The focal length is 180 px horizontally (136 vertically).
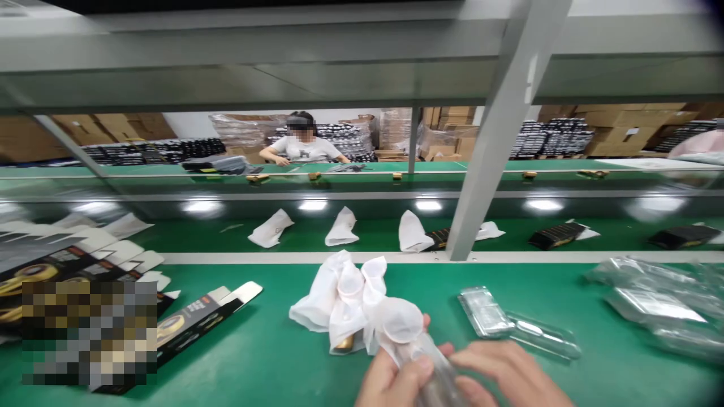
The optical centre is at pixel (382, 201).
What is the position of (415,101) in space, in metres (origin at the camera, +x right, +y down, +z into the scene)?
(0.155, -0.623, 0.841)

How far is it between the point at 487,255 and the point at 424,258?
15.0 cm

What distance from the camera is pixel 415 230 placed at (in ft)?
1.50

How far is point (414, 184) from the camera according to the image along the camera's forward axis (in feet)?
3.91

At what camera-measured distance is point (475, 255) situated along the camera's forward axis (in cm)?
41.8

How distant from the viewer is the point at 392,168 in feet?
4.09

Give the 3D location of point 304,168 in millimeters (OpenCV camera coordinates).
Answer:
(-571, -308, 1310)

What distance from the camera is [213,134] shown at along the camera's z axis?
14.624 ft

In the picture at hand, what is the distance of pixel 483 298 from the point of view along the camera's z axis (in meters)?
0.28

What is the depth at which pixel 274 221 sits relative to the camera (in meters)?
0.51

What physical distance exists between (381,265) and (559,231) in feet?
1.51

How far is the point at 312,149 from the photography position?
4.620 ft

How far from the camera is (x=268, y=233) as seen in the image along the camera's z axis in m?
0.47

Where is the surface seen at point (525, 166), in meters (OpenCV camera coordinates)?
(1.223, -0.383, 1.527)
